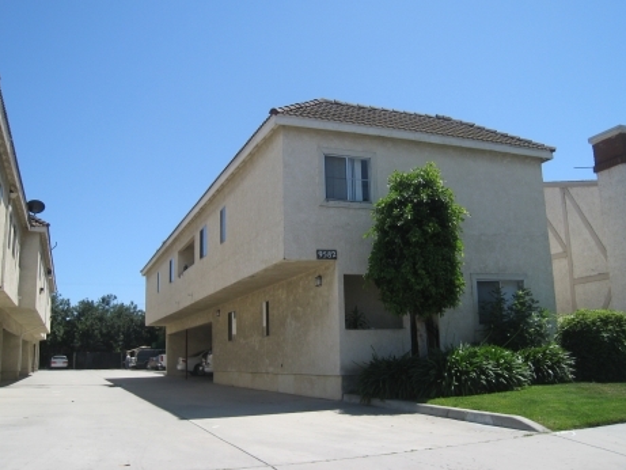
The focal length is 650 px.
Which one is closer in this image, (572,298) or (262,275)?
(262,275)

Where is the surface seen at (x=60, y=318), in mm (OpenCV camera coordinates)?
(-29485, 9731, 77490)

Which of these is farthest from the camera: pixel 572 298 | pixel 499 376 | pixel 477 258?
pixel 572 298

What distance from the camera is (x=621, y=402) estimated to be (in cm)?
1066

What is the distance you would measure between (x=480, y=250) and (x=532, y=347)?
2.79 meters

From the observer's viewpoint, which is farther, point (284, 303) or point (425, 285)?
point (284, 303)

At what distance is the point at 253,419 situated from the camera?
12139mm

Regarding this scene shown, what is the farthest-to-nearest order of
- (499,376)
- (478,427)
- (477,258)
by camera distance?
1. (477,258)
2. (499,376)
3. (478,427)

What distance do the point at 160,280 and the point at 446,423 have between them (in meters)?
26.1

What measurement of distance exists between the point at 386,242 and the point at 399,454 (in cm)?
650

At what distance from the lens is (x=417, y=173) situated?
14.3 m

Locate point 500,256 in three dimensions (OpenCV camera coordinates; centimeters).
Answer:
(488, 55, 1680)

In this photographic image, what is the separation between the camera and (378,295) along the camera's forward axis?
17021mm

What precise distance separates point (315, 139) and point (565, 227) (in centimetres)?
1010

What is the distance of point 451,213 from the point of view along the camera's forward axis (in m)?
14.1

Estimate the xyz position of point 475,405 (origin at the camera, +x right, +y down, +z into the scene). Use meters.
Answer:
(2.77, 2.89, 11.05)

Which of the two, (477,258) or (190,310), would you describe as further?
(190,310)

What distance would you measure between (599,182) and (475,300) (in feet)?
17.8

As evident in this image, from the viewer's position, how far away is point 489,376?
12.9 meters

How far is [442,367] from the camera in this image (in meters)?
13.0

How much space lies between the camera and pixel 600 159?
18.1 metres

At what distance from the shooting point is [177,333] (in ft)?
126

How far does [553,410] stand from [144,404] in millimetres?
10583
